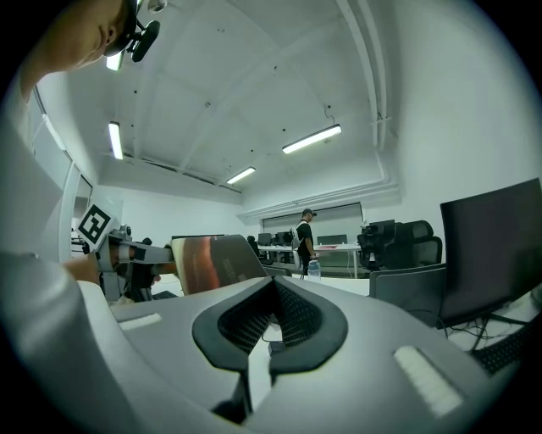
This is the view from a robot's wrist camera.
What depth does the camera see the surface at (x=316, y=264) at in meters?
0.71 m
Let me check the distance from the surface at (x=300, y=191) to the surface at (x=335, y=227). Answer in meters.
1.52 m
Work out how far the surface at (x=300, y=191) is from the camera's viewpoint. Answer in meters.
3.92 m
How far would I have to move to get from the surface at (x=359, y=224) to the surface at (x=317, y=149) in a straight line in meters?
2.30 m
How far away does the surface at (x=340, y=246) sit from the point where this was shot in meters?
2.79 m
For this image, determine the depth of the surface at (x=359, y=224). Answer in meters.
3.02 m
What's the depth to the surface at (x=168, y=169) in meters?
3.35 m
